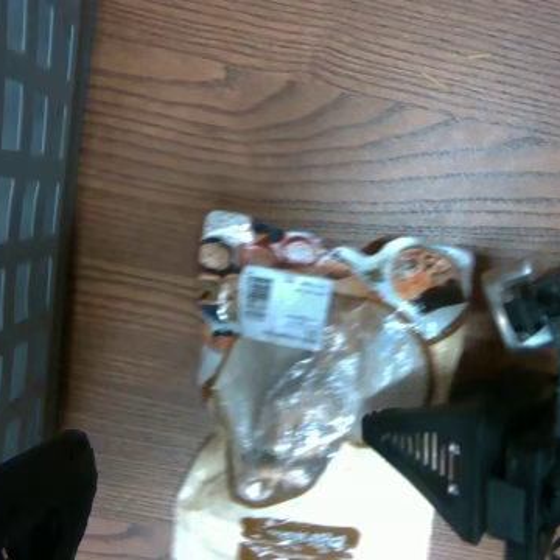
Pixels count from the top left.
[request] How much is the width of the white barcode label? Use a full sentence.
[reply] The width across the white barcode label works out to 5cm.
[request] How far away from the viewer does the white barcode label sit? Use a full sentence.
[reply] From the viewpoint of this photo, the white barcode label is 28cm away.
